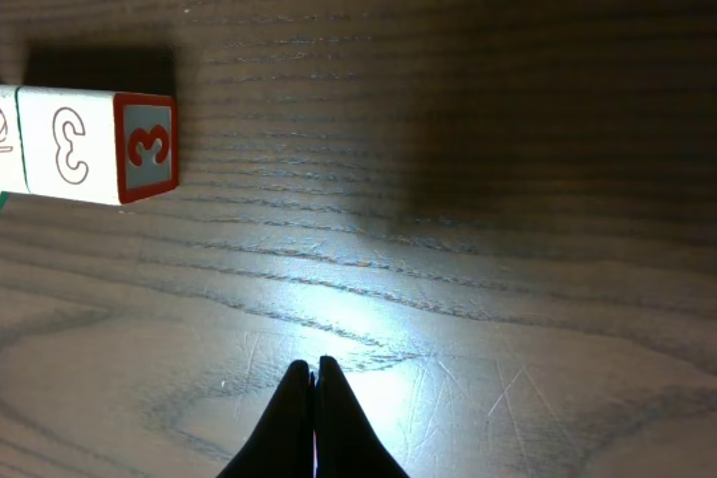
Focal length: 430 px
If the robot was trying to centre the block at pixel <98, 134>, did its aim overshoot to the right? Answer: yes
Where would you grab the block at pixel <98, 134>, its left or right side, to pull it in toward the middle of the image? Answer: right
